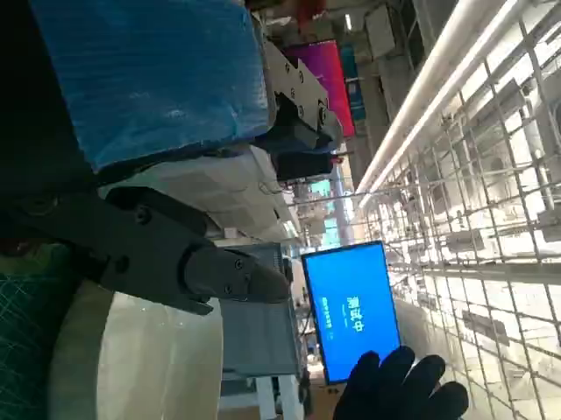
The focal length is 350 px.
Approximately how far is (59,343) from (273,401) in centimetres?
115.4

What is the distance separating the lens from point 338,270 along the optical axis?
1.36m

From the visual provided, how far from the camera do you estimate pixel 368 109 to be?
5506mm

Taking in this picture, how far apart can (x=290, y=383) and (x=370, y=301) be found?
43.1cm

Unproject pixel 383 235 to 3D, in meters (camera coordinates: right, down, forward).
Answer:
(1.795, 0.408, 5.921)

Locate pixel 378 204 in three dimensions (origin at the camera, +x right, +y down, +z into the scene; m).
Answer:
(1.681, -0.134, 5.842)

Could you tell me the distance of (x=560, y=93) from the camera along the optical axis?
8.826 feet

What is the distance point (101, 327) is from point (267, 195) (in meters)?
2.36

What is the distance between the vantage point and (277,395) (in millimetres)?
1236

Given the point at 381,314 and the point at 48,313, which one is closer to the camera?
the point at 48,313

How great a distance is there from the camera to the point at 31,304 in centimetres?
22.5

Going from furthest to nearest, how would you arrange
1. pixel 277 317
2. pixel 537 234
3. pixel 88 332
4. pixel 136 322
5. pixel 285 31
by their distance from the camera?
pixel 285 31 → pixel 537 234 → pixel 277 317 → pixel 136 322 → pixel 88 332

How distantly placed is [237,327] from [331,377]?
1.593 feet

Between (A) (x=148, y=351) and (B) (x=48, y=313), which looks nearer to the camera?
(B) (x=48, y=313)

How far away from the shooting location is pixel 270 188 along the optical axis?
2378 millimetres

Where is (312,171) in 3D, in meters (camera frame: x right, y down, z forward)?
(0.209, -0.259, 2.164)

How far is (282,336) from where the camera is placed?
1.07 meters

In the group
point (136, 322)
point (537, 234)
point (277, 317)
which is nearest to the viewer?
point (136, 322)

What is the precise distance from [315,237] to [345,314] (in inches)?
162.17

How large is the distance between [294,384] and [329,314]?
0.936 feet

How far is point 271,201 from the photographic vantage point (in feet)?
9.07

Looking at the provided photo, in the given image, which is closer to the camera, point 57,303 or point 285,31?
point 57,303

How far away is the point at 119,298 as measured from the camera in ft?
1.05
